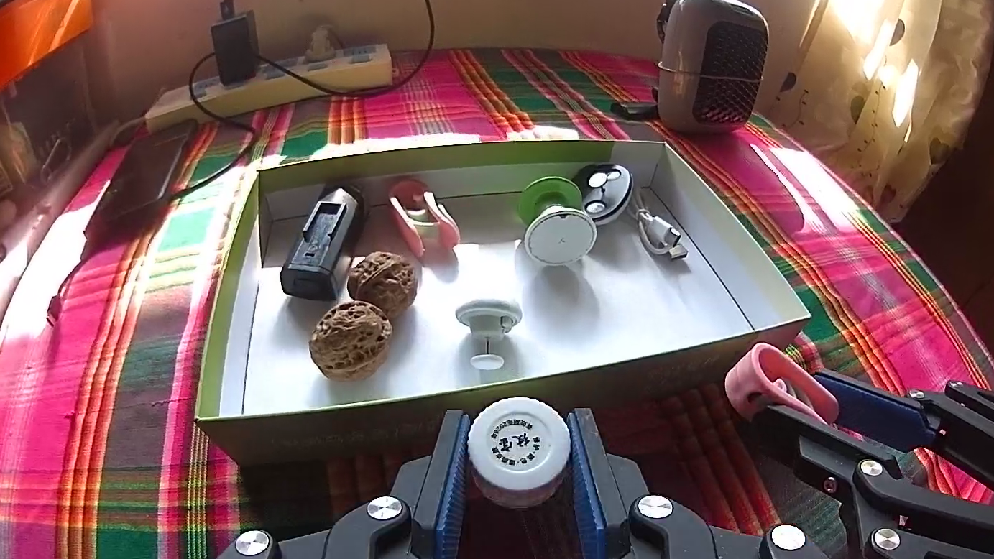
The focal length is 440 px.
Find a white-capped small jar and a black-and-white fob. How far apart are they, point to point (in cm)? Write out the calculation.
White-capped small jar: at (520, 447), depth ≈ 10.9 cm
Black-and-white fob: at (606, 187), depth ≈ 23.5 cm
Offset in the image plane ≈ 11.4 cm
Depth offset = 23.5 - 10.9 = 12.6 cm
Total distance = √(offset in the image plane² + depth offset²) = √(11.4² + 12.6²) = 17.0 cm
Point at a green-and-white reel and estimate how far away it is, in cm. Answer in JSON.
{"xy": [556, 223], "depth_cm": 19.8}
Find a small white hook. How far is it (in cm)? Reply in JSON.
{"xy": [488, 324], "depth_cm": 17.0}
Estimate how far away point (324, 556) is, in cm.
6.4
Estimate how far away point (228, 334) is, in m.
0.145
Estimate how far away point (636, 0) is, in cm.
46.8
